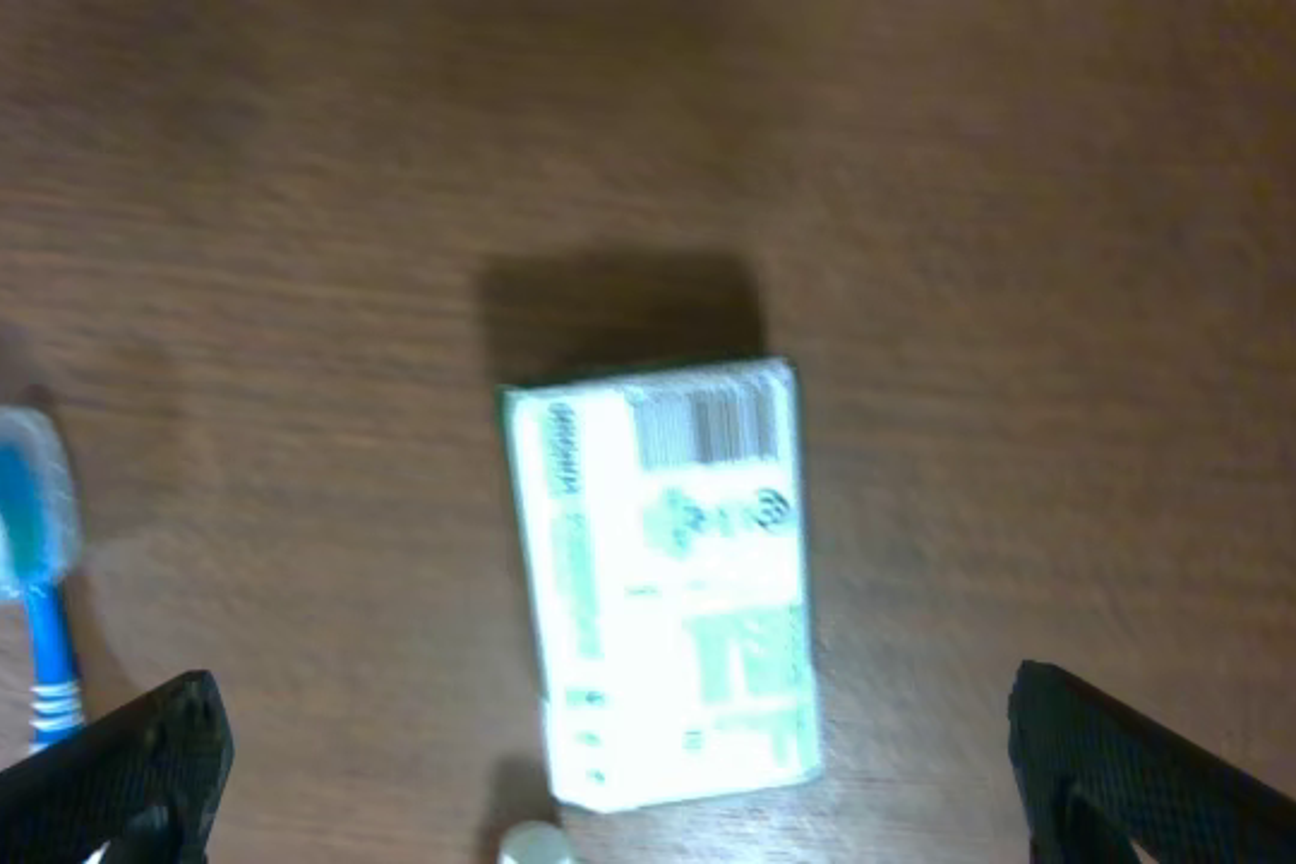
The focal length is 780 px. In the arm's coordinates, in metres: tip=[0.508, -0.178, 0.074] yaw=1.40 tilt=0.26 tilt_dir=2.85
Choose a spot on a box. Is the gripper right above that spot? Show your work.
Box: pixel (656, 454)
Spot straight below the gripper: (589, 567)
Offset right in the image ≈ 0.012 m
Offset up in the image ≈ 0.021 m
Image right, in the arm's axes = (cos(yaw), sin(yaw)) = (cos(1.40), sin(1.40)) = (0.170, 0.985)
Image up, in the arm's axes = (-sin(yaw), cos(yaw)) = (-0.985, 0.170)
Move = offset right × image right + offset up × image up = 0.012 × (0.170, 0.985) + 0.021 × (-0.985, 0.170) = (-0.019, 0.015) m
Goal = tip + move = (0.508, -0.178) + (-0.019, 0.015) = (0.489, -0.163) m
Distance to move = √((-0.019)² + 0.015²) = 0.024 m
Lined up (within 0.02 m)? 0.024 ≥ 0.02, so no
